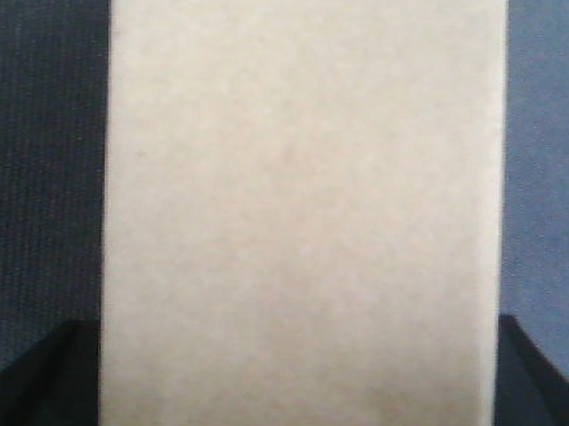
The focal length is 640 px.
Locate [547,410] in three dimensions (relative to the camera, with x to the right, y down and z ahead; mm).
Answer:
(31, 23, 78)

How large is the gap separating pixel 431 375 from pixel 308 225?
21 mm

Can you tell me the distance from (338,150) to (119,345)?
0.109 ft

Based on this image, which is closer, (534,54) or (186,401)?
(186,401)

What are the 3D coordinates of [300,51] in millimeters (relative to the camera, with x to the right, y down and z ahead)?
(2, -19, 74)

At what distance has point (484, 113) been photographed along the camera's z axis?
74 mm

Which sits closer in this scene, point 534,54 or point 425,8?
point 425,8

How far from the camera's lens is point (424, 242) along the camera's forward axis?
0.073m

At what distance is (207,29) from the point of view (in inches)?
2.94

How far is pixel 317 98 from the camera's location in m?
0.074

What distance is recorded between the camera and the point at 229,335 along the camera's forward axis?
74 millimetres

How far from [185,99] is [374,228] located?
0.087 ft

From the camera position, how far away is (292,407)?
0.239ft

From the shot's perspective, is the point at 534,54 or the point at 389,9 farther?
the point at 534,54

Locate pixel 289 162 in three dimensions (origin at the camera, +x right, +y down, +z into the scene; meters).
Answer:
(0.001, -0.006, 0.074)

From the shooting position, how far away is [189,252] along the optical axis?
75 mm

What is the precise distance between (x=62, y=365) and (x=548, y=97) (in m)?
0.256

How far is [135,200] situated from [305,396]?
2.9 centimetres

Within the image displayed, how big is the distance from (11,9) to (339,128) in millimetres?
141

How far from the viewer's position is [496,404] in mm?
79

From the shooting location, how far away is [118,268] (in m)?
0.075
